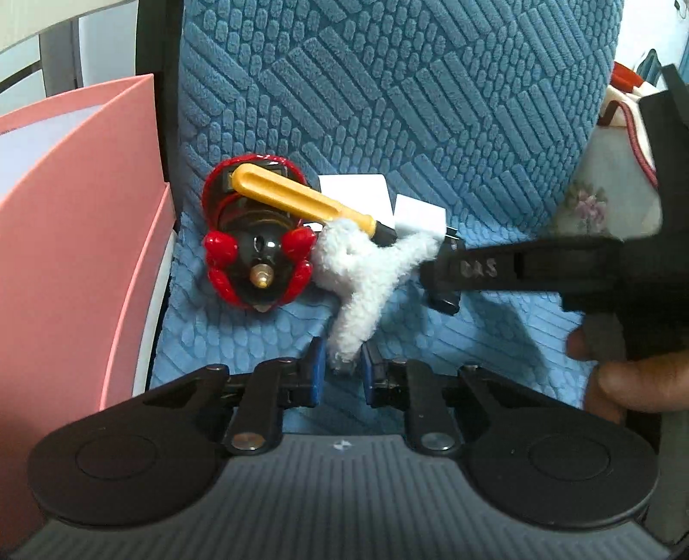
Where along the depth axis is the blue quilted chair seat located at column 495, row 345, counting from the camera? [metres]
0.212
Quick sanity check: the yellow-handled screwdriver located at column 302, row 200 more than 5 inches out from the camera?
Yes.
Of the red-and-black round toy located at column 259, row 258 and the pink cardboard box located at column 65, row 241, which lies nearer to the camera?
pink cardboard box
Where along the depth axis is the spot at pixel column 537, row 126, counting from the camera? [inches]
9.2
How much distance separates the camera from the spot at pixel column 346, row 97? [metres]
0.211
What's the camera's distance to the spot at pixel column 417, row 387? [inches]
3.4
